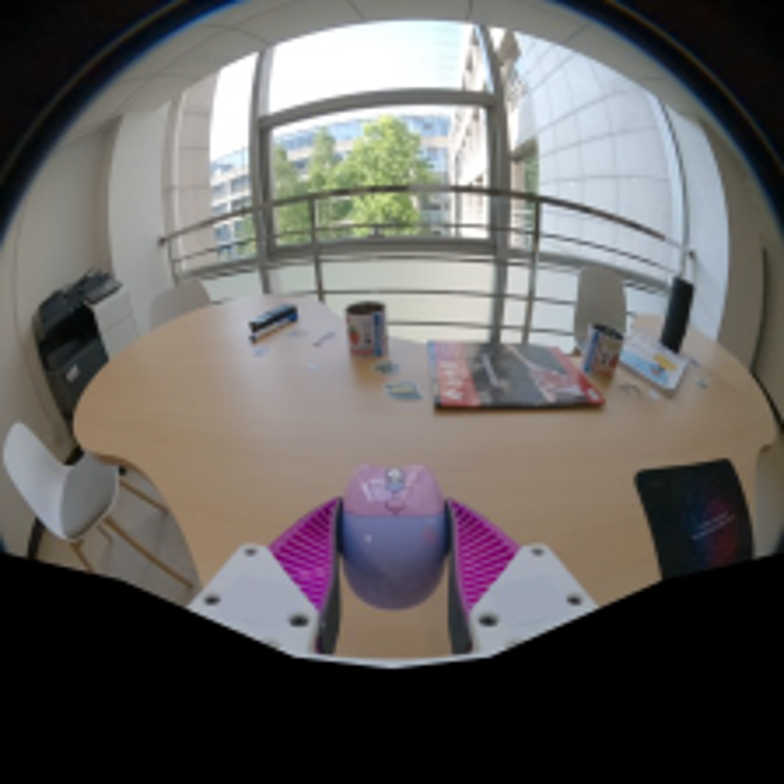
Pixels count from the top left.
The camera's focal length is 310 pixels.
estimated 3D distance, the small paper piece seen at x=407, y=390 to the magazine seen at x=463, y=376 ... 9 centimetres
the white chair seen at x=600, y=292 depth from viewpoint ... 117 centimetres
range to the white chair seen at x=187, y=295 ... 121 centimetres
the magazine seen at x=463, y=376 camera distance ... 48 centimetres
